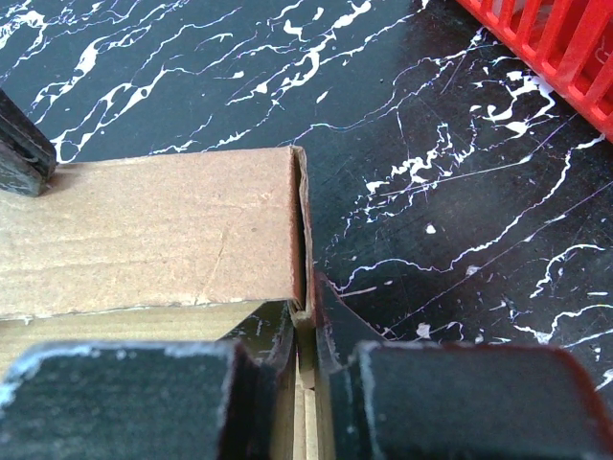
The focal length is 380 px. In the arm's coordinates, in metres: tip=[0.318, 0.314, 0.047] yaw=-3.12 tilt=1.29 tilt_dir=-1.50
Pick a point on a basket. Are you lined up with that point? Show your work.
Basket: pixel (562, 37)
Going straight down, the gripper lands at: (305, 283)
Offset right in the image: about 0.119 m
Offset up in the image: about 0.105 m
Image right, in the arm's axes = (cos(yaw), sin(yaw)) = (cos(-3.12), sin(-3.12)) = (-1.000, -0.022)
Image up, in the arm's axes = (-sin(yaw), cos(yaw)) = (0.022, -1.000)
Move = offset right * image right + offset up * image up = 0.119 * (-1.000, -0.022) + 0.105 * (0.022, -1.000) = (-0.117, -0.108) m
Goal = tip + move = (0.318, 0.314) + (-0.117, -0.108) = (0.201, 0.206) m
Distance to move = sqrt((-0.117)^2 + (-0.108)^2) = 0.159 m
Lined up (within 0.02 m)? 0.159 >= 0.02, so no
